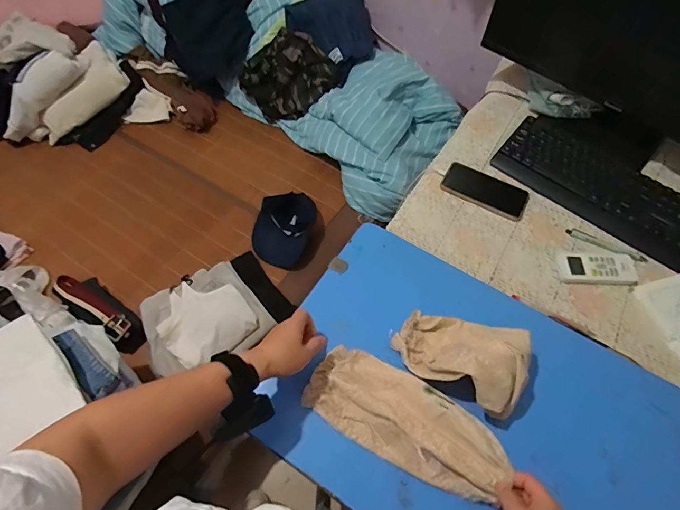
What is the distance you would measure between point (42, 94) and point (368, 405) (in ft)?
4.43

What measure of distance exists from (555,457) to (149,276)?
3.289 feet

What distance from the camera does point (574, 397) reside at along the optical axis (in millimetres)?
616

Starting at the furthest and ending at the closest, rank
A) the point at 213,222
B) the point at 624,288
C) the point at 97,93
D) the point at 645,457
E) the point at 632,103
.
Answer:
the point at 97,93 → the point at 213,222 → the point at 632,103 → the point at 624,288 → the point at 645,457

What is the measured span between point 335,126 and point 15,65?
0.99 meters

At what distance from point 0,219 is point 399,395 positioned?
134.8 cm

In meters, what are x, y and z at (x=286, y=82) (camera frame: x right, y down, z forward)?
(-0.168, -0.547, 1.266)

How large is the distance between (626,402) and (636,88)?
629mm

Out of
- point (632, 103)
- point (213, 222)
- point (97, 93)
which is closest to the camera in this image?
point (632, 103)

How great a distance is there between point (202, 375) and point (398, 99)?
3.405ft

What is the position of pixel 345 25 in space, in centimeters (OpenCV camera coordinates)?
(1.8, -72.6, 126.1)

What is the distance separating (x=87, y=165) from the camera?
1.30 meters

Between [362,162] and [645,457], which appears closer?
[645,457]

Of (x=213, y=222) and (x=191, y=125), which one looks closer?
(x=213, y=222)

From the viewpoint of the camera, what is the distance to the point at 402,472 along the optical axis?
0.53 metres

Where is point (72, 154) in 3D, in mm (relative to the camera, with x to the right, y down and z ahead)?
(-873, -328, 1300)

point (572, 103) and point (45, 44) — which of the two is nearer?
point (572, 103)

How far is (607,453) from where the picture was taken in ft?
1.86

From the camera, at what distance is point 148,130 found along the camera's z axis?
132.4 centimetres

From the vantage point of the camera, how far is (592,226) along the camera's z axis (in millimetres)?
773

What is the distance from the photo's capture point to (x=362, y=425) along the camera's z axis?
21.86 inches

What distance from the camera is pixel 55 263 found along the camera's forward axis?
1069 mm

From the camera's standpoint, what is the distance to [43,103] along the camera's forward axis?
1.22 meters
